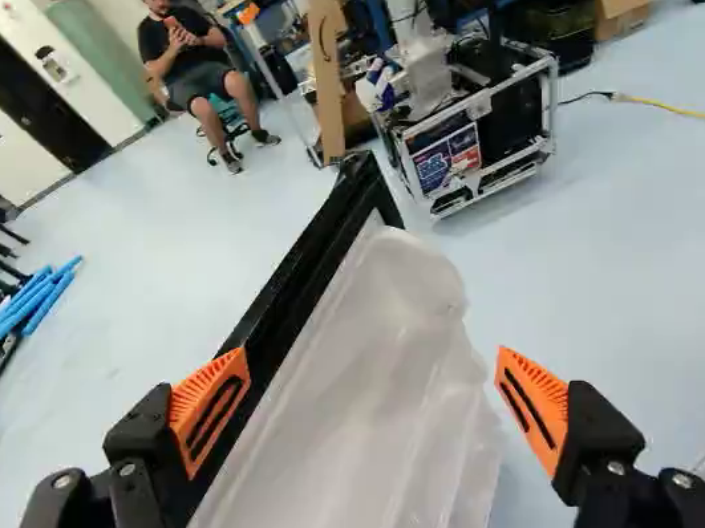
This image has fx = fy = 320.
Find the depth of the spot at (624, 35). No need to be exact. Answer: Estimated at 1.8 m.
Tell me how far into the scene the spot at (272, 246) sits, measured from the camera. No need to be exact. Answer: Its depth is about 1.8 m.
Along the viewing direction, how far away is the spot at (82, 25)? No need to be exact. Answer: It's 4.9 m away.
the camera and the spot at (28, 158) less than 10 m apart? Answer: Yes
